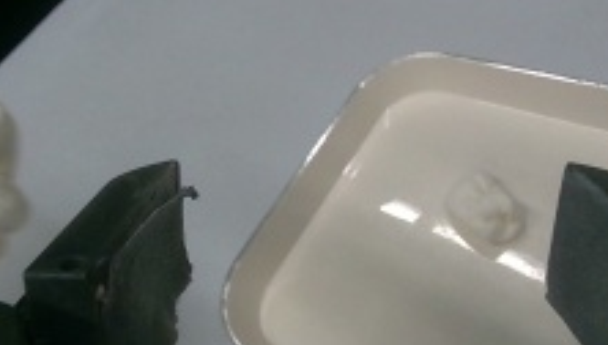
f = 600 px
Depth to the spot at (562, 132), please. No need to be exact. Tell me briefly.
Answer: Estimated at 0.23m.
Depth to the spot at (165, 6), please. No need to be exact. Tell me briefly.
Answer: Estimated at 0.42m.
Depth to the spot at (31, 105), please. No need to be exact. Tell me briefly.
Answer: Estimated at 0.41m.
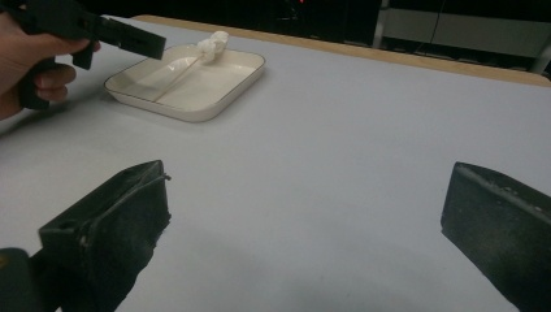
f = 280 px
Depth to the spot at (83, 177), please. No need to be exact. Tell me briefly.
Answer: Estimated at 0.23m.
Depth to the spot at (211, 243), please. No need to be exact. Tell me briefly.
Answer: Estimated at 0.18m.
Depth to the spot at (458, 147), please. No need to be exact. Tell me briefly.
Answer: Estimated at 0.24m.
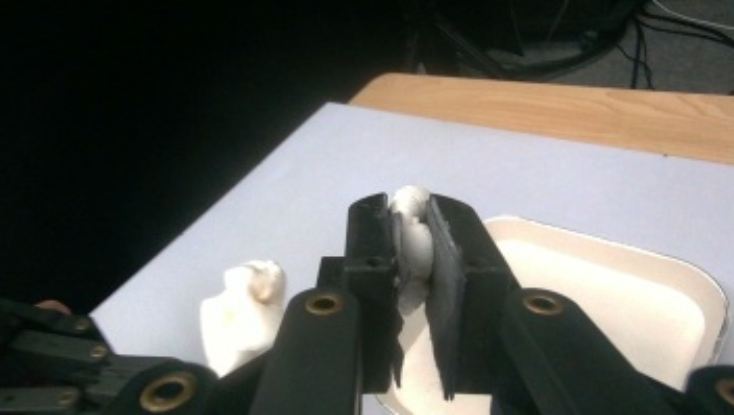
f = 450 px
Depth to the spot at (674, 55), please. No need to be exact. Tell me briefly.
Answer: Estimated at 1.39m.
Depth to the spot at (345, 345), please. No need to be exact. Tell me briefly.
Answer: Estimated at 0.06m.
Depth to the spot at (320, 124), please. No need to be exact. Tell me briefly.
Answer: Estimated at 0.57m.
